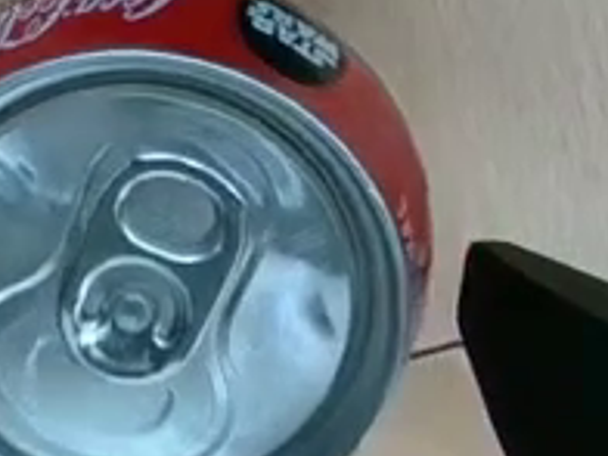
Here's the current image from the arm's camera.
How far is the spot at pixel (228,1) from me, looking through this camera?
104 millimeters
Say whether the red cola can @ (150,271) is located less than 40 millimeters from the camera that shot this. (yes/no)
no
Between the spot at pixel (550,153) and the spot at pixel (215,445), what's closest to the camera?
the spot at pixel (215,445)
What distance is the spot at pixel (228,240) from the camera at?
100 millimeters
What's the distance to the spot at pixel (91,218) from the camera position?
99 millimeters
